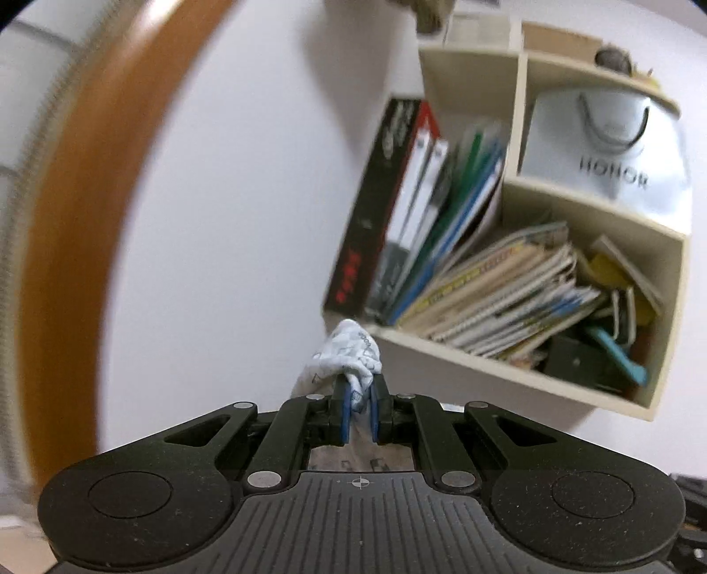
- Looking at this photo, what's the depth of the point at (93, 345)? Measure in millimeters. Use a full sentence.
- The point at (93, 345) appears at a camera distance of 176 mm.
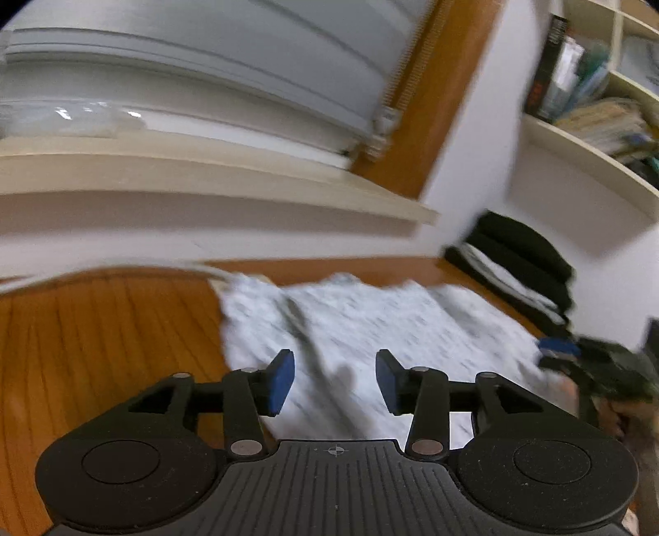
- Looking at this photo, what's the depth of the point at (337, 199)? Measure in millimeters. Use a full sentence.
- The point at (337, 199) appears at a camera distance of 321 mm.
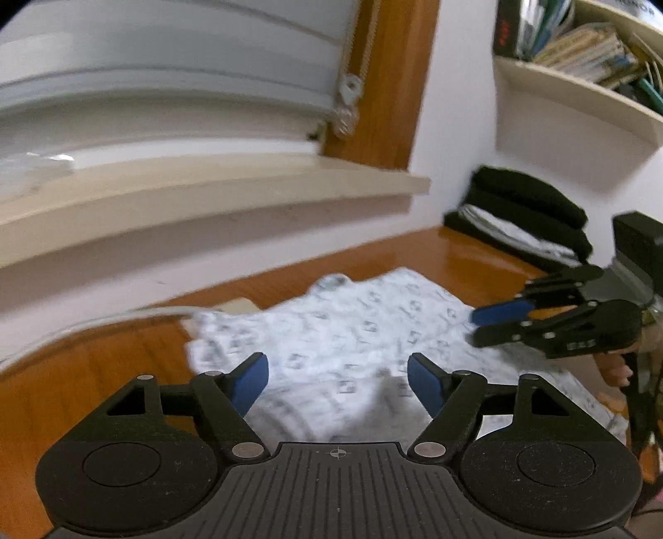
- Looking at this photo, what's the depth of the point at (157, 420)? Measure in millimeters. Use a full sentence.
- The point at (157, 420) appears at a camera distance of 63 mm.
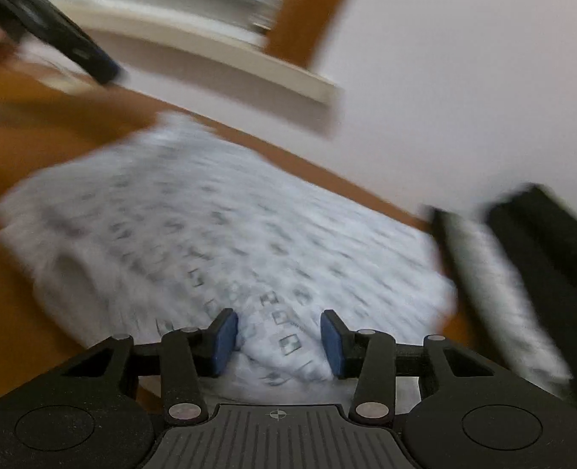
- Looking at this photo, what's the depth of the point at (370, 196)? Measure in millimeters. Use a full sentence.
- The point at (370, 196) appears at a camera distance of 436 mm.
